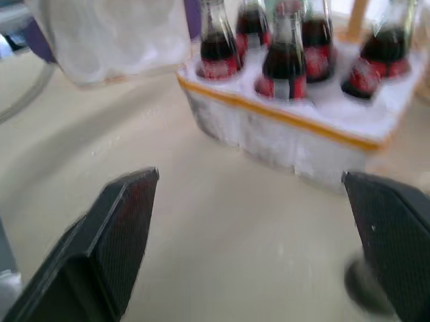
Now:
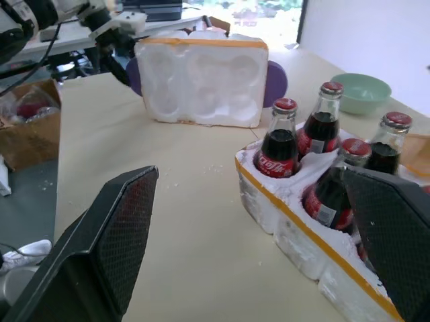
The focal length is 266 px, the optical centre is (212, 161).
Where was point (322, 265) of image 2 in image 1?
[293, 144]
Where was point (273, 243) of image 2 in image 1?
[242, 153]
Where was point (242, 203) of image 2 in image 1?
[199, 126]
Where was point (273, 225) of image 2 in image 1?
[235, 133]
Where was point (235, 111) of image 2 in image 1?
[164, 51]
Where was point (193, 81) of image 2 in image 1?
[107, 27]
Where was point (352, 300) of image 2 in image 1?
[328, 162]
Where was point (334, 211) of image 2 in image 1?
[288, 81]
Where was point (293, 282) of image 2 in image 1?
[271, 176]
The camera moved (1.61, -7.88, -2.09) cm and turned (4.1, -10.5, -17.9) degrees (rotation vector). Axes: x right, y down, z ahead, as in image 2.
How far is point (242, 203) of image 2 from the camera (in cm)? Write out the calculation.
Match in image 1: (199, 126)
Lens distortion: small
With the camera's turn undone = (199, 126) rotated by (-4.1, 10.5, 17.9) degrees = (256, 150)
Shift in y = 150 − 203 = -53 px
Pixels from centre = 150 − 161 = -11 px
Depth = (focal length × move down − pixels from centre × move ahead) ÷ shift = (266 × (-7.88) − (-11) × (-2.09)) ÷ (-53) = (-2096.08 − 22.99) ÷ (-53) = -2119.07 ÷ (-53) = 40.0 cm
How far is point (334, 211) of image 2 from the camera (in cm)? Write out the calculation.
Match in image 1: (288, 81)
Lens distortion: small
With the camera's turn undone = (288, 81) rotated by (-4.1, 10.5, 17.9) degrees = (362, 132)
Shift in y = 132 − 211 = -79 px
Pixels from centre = 132 − 161 = -29 px
Depth = (focal length × move down − pixels from centre × move ahead) ÷ shift = (266 × (-7.88) − (-29) × (-2.09)) ÷ (-79) = (-2096.08 − 60.61) ÷ (-79) = -2156.69 ÷ (-79) = 27.3 cm
